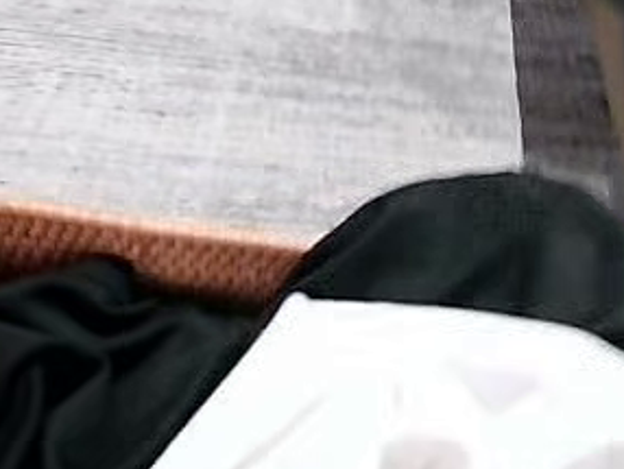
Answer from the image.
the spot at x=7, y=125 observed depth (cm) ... 69.2
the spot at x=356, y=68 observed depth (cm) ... 76.6
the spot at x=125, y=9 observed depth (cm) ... 81.1
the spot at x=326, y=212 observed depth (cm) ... 63.3
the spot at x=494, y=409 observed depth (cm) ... 26.8
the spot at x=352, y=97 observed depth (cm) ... 73.6
